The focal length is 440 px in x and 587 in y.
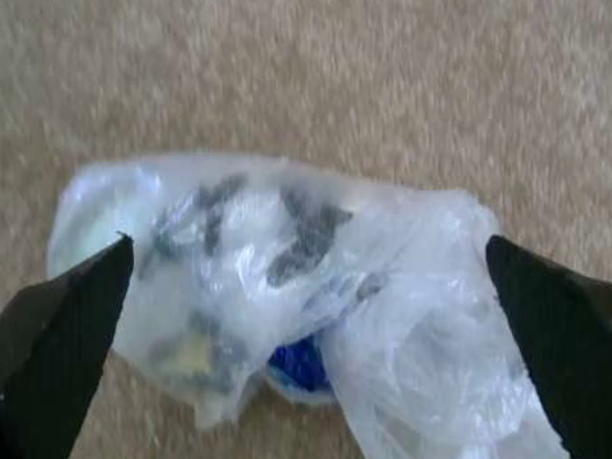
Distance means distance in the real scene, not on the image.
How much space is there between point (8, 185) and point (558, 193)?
0.259 meters

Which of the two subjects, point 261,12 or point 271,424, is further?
point 261,12

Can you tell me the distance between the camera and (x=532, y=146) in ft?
0.780

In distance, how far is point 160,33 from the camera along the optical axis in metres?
0.211

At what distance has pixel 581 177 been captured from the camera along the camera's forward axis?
9.41 inches

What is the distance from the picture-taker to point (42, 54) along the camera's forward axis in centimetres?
19.4

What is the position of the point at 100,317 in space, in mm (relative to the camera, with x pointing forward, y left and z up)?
(98, 48, -15)

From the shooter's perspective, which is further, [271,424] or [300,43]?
[300,43]

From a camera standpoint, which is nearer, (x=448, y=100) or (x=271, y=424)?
(x=271, y=424)

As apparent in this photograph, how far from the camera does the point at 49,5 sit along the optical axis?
0.203 m

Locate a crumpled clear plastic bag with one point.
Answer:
(293, 307)

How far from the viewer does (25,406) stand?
0.069 meters

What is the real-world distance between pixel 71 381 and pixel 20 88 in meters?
0.147

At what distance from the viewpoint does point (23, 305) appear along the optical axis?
0.083 meters

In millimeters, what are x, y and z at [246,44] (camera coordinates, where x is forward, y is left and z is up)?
(219, 30, 69)

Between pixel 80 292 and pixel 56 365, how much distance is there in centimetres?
1.4

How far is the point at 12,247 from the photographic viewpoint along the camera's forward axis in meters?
0.163

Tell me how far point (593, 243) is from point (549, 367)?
0.507 ft
